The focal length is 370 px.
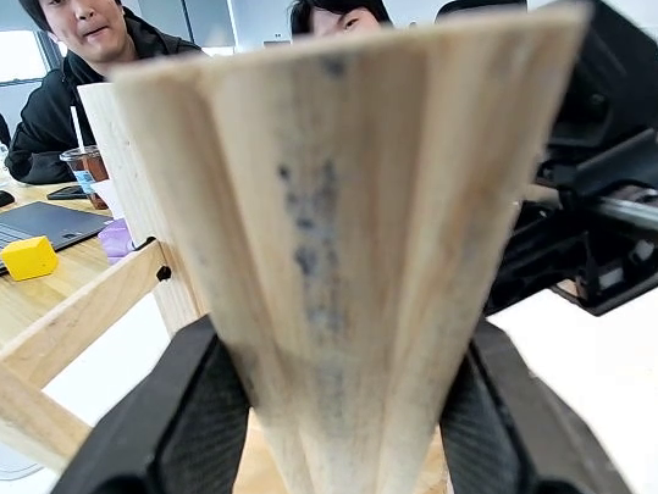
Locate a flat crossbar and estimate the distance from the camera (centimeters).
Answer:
[78,309], 16.8 centimeters

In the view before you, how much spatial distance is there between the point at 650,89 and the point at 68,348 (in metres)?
0.23

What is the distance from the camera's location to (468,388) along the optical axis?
0.06 m

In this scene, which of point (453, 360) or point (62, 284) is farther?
point (62, 284)

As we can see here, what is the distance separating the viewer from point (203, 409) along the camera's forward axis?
0.06 metres

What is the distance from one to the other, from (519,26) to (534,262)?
0.10 metres

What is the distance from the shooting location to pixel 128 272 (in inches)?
7.45

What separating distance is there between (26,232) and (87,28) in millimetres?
531

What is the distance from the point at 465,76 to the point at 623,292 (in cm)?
12.4

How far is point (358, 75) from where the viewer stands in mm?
45

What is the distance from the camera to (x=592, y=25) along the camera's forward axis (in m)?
0.11

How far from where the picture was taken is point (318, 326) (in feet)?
0.20

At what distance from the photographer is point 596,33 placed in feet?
0.35

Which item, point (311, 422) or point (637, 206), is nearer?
point (311, 422)

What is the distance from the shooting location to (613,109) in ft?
0.36

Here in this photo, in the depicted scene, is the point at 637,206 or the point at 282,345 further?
the point at 637,206

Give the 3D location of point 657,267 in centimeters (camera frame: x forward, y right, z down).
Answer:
(12.3, 11.1, 0.7)

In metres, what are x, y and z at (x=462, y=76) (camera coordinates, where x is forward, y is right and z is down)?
(0.045, 0.016, -0.020)
